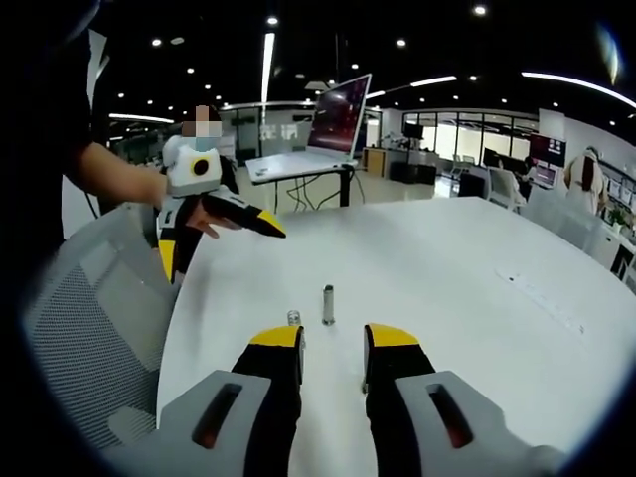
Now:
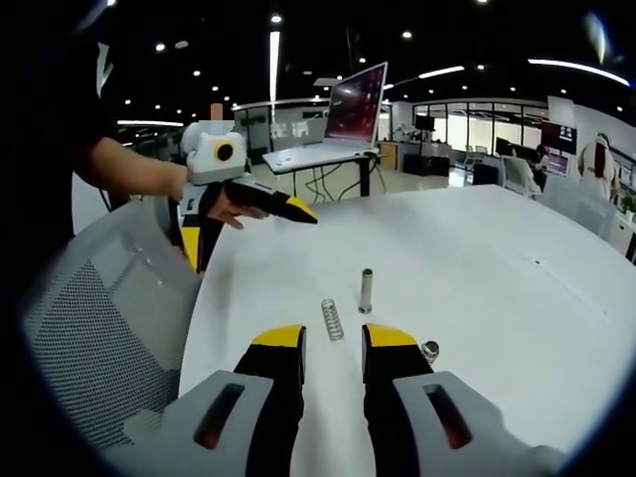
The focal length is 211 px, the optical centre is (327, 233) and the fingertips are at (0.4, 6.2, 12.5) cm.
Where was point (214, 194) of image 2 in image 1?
[191, 205]
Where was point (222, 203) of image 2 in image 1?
[199, 213]
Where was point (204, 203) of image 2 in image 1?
[181, 215]
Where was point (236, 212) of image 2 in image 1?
[212, 222]
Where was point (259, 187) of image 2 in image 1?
[234, 200]
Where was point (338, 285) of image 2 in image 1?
[306, 297]
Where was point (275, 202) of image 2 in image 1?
[247, 215]
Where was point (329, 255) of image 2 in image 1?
[301, 267]
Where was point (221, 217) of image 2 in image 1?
[199, 226]
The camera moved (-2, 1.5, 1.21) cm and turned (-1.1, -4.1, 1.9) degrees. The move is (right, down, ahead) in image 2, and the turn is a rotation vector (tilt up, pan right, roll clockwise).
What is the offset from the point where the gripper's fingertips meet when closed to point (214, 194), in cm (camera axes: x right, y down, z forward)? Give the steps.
Same point in image 1: (191, 205)
Lens distortion: too large to triangulate
Depth by eye ≈ 23.9 cm
Right of the camera ≈ -14.4 cm
Down from the camera ≈ -5.0 cm
From the fingertips = (right, down, depth) - fingertips = (-14.4, -5.0, 23.9) - (0.4, 6.2, 12.5) = (-14.8, -11.2, 11.4) cm
Would the fingertips close on that exact spot? no
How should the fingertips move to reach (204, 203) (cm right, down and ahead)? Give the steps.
Same point in image 1: (181, 215)
Lens distortion: too large to triangulate
Depth by eye ≈ 21.3 cm
Right of the camera ≈ -14.2 cm
Down from the camera ≈ -3.5 cm
From the fingertips = (right, down, depth) - fingertips = (-14.2, -3.5, 21.3) - (0.4, 6.2, 12.5) = (-14.6, -9.7, 8.8) cm
Would the fingertips close on that exact spot? no
